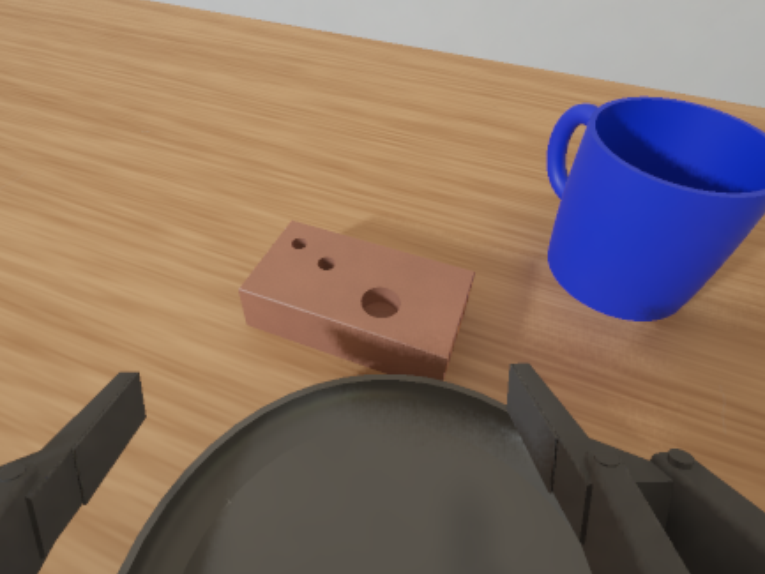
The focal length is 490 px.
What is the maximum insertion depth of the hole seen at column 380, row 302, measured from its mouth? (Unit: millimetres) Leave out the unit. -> 10
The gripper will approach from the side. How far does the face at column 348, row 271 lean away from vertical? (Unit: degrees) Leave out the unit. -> 90
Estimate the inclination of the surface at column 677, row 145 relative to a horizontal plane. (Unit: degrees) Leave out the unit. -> 89
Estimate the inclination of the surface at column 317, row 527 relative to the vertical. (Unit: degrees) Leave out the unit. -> 90
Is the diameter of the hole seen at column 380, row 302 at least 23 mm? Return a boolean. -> false
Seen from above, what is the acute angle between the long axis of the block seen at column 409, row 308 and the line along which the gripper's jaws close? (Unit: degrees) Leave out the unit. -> 23
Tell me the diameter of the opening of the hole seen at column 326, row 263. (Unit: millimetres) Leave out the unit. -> 8
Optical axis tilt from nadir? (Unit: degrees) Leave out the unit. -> 42
